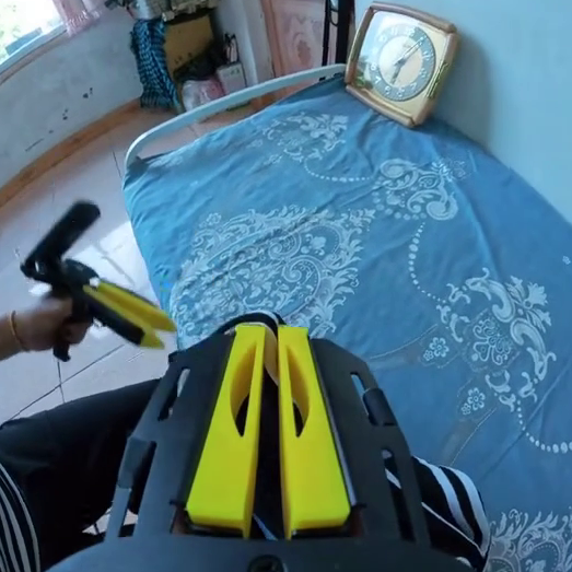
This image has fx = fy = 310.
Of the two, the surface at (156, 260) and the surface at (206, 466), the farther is the surface at (156, 260).
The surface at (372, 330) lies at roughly 484 mm from the camera.
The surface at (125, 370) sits 1042 mm from the camera.
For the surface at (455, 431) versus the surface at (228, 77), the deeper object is the surface at (228, 77).
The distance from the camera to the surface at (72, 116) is 2038 mm.
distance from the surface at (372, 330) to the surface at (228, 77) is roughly 2024 mm
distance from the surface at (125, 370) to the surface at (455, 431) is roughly 1103 mm
